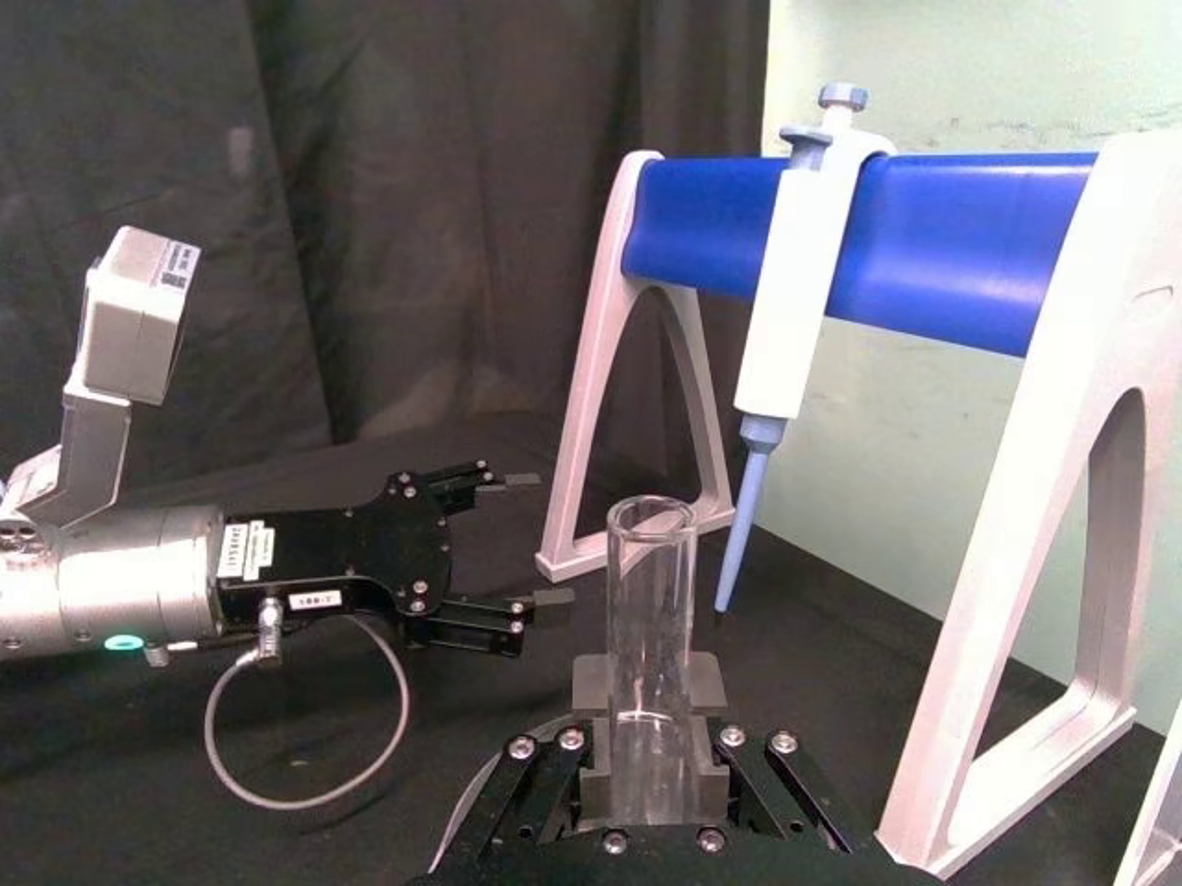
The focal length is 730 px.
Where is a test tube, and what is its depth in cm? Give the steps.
Location: (647, 770)
Edge pixels: (610, 659), (687, 659)
Size in the image = 687 − 610 = 77 px
Actual size ≈ 1.5 cm
Distance = focal length × actual size / size in the image = 730 × 1.5 / 77 = 14.2 cm
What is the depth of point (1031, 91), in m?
0.589
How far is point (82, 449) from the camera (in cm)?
24.3
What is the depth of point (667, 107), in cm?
75.4
